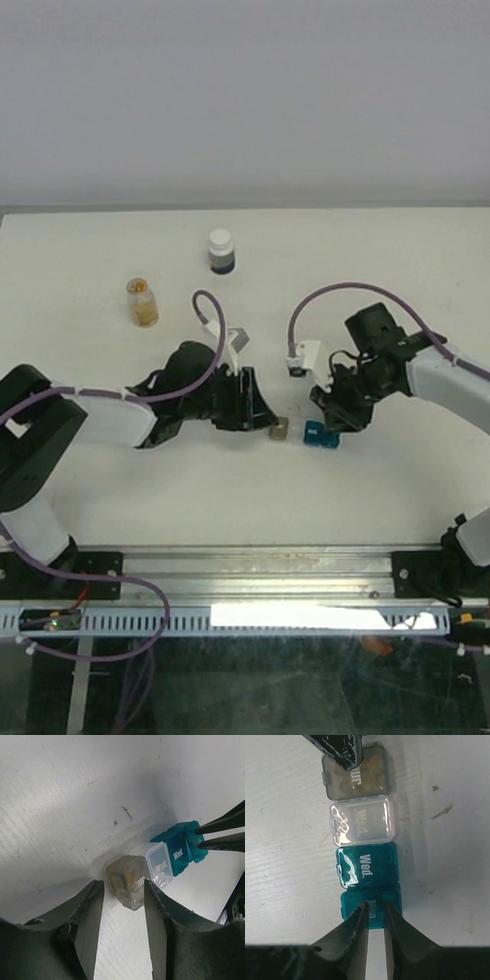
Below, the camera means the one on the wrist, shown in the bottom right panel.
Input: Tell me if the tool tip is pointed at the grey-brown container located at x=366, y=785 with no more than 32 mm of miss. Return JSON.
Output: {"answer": false}
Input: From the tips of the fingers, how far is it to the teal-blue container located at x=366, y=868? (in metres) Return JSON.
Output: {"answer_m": 0.025}
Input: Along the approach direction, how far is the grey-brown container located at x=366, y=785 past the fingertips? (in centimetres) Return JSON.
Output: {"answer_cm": 4.7}
